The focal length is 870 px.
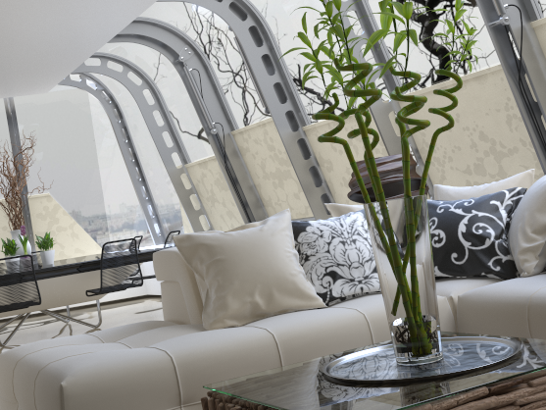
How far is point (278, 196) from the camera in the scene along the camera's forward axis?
31.1ft

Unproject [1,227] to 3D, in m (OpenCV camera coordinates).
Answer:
(-3.90, 0.32, 12.37)

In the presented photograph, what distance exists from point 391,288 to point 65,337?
2.17 metres

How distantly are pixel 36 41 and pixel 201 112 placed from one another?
7.15ft

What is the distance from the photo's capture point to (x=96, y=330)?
922cm

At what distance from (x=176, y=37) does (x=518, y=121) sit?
4.59m

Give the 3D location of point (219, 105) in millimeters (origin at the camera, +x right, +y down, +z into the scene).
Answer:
(-608, -1120, 9753)

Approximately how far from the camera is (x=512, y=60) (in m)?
5.74

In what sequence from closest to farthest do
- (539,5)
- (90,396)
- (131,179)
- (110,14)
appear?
(90,396) < (539,5) < (110,14) < (131,179)

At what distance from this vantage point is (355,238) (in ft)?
14.1

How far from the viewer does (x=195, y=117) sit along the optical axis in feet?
34.5

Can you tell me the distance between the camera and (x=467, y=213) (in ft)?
14.4

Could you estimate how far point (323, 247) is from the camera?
425 cm

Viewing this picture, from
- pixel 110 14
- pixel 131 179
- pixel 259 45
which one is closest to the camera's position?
pixel 110 14

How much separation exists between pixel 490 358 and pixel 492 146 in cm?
403

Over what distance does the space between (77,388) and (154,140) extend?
8046mm

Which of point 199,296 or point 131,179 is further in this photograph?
point 131,179

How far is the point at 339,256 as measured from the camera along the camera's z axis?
4.22m

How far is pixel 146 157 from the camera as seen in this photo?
40.6 ft

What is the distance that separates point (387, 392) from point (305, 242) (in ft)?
6.33

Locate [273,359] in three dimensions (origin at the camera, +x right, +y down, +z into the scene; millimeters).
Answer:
(-1, 634, 3583)

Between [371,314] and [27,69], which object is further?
[27,69]

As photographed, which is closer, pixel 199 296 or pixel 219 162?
pixel 199 296
